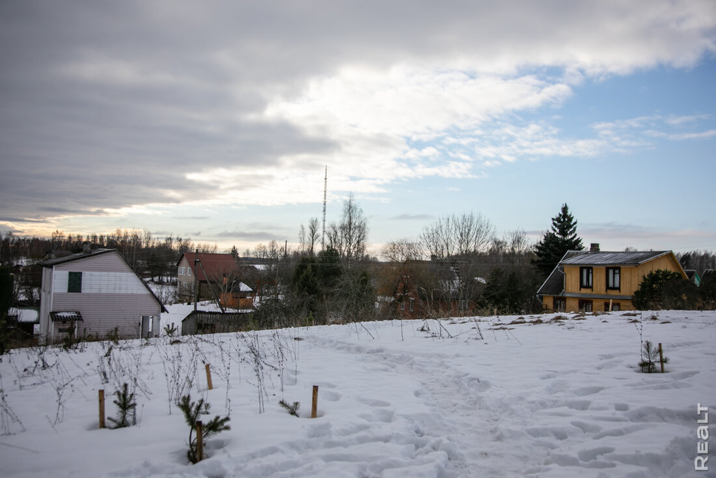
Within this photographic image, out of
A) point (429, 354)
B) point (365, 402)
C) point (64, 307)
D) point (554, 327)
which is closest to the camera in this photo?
point (365, 402)

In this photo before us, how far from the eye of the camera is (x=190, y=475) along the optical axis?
336 centimetres

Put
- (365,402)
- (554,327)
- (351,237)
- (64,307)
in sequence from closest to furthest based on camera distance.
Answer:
(365,402)
(554,327)
(64,307)
(351,237)

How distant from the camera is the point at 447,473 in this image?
3.65 m

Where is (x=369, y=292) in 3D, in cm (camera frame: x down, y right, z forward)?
(404, 86, 3164)

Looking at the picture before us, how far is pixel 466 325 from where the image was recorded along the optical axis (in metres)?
11.5

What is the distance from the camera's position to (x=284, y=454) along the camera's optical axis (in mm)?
3777

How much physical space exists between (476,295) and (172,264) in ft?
172

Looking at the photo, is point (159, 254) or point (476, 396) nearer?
point (476, 396)

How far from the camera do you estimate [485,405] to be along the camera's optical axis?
5.31 metres

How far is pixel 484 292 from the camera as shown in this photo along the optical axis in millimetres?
33750

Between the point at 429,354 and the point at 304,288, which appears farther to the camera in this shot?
the point at 304,288

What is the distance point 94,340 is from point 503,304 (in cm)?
2666

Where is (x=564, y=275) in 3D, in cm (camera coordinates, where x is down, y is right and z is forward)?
(278, 1586, 3238)

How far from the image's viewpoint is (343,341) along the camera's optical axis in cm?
1056

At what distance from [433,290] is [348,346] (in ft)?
87.0

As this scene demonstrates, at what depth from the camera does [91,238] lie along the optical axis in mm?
58906

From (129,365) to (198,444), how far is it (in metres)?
4.72

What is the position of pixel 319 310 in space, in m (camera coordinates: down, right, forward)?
(4.24, -2.27, 25.03)

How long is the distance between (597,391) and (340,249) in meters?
44.4

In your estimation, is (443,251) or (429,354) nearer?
(429,354)

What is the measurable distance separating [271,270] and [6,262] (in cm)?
2375

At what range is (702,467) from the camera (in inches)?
131
